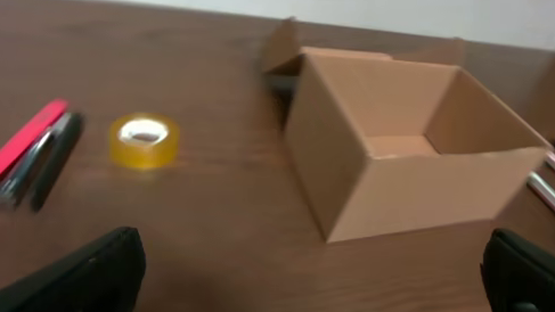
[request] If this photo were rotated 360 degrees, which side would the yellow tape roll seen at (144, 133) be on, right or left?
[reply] left
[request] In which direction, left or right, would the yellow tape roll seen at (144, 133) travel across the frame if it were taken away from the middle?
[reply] left
